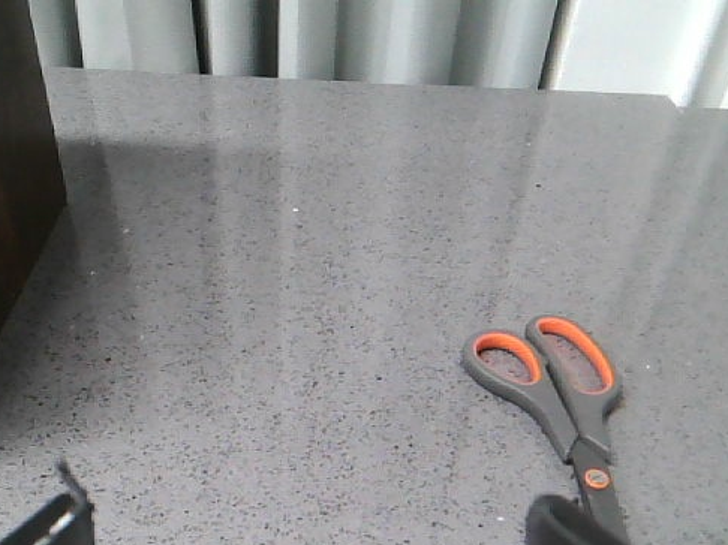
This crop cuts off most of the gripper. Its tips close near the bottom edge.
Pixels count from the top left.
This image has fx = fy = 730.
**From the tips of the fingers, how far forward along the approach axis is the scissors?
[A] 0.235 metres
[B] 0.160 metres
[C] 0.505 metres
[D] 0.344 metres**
[A] 0.235 metres

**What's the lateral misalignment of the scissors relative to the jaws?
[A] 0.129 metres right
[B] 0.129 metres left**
[A] 0.129 metres right

